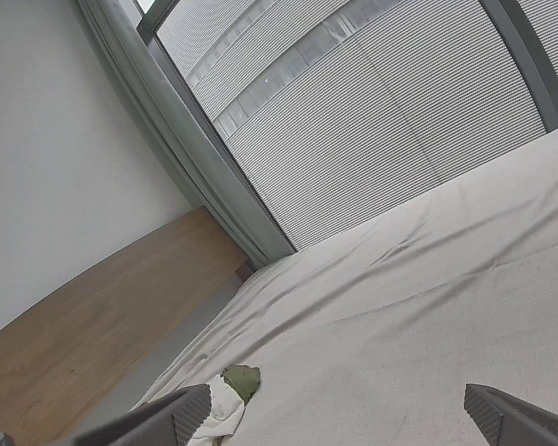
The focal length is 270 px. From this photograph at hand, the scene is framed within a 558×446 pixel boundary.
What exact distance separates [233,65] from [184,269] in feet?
3.330

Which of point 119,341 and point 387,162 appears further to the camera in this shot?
point 387,162

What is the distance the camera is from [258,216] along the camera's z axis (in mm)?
1412

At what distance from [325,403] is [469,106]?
1.139 meters

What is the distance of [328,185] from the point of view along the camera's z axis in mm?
1288

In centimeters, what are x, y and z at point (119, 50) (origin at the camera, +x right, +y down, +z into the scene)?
(-92.6, -96.4, 135.2)

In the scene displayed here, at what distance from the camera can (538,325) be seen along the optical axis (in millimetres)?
205

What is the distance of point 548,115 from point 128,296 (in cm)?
178.1

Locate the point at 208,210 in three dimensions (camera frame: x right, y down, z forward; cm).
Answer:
(-38.9, -6.9, 153.3)

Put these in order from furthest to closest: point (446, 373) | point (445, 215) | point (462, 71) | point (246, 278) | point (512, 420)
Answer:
point (246, 278) → point (462, 71) → point (445, 215) → point (446, 373) → point (512, 420)

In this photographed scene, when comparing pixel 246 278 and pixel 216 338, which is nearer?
pixel 216 338

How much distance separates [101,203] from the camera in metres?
1.200

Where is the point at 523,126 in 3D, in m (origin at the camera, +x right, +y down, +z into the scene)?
(0.938, -0.418, 0.801)

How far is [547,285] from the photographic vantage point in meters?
0.236

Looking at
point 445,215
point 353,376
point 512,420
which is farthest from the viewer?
point 445,215

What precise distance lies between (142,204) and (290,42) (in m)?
1.032

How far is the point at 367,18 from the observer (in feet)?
3.155

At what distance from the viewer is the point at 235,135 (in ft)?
4.767

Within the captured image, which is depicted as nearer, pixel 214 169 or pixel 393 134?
pixel 393 134

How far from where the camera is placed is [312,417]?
32.8 cm

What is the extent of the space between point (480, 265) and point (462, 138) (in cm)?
81.5

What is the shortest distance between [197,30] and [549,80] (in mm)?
1624

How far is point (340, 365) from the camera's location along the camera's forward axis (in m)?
0.394
